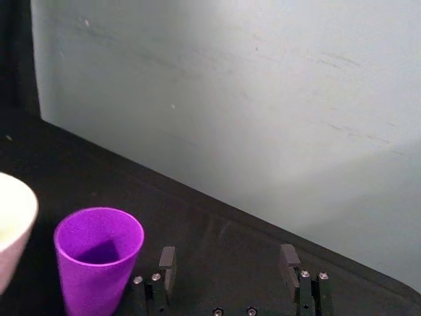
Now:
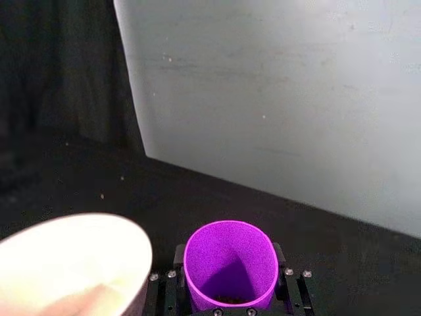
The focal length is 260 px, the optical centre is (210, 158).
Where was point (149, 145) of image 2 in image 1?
[46, 106]
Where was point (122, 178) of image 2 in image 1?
[10, 138]
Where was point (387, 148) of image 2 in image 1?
[263, 153]
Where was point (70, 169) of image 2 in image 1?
out of view
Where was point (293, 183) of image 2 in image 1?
[188, 170]
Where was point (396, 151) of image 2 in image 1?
[269, 157]
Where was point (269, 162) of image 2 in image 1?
[170, 148]
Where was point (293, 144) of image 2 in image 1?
[193, 136]
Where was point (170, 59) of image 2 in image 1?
[87, 22]
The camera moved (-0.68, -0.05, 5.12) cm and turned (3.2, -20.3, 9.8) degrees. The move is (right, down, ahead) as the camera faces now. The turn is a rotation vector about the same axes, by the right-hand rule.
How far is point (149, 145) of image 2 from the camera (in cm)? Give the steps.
In image 1: (46, 106)
Lens distortion: small
Without the rotation = (46, 106) rotated by (-3.2, 20.3, -9.8) degrees = (151, 144)
Shift in x = 151 − 149 = 2 px, too small to triangulate
Estimated depth ≈ 101.0 cm
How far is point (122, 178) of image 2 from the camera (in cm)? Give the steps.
In image 1: (10, 138)
Lens distortion: small
Without the rotation = (10, 138) rotated by (-3.2, 20.3, -9.8) degrees = (130, 176)
Shift in x = 130 − 122 = 8 px, too small to triangulate
Estimated depth ≈ 46.7 cm
